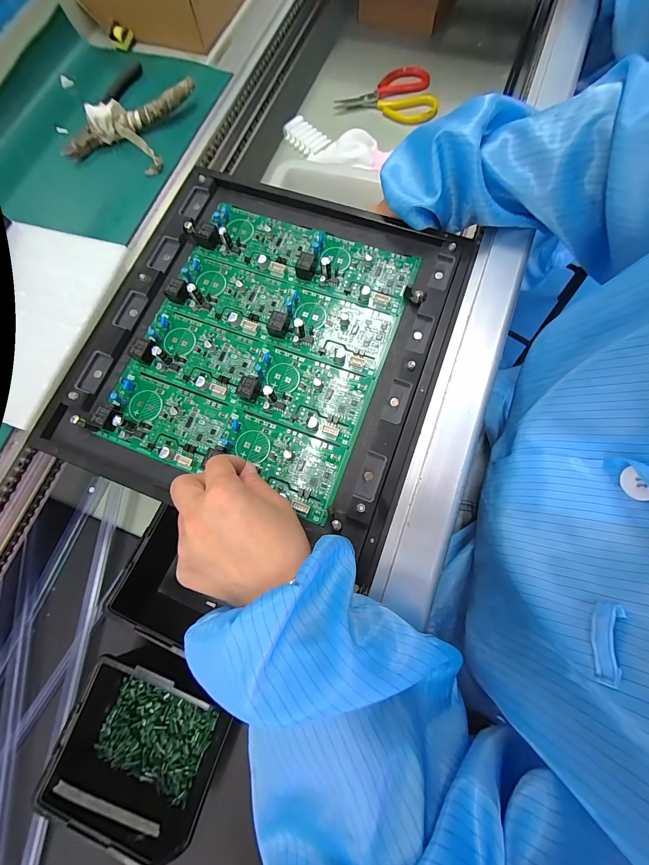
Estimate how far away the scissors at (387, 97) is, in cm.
51.0
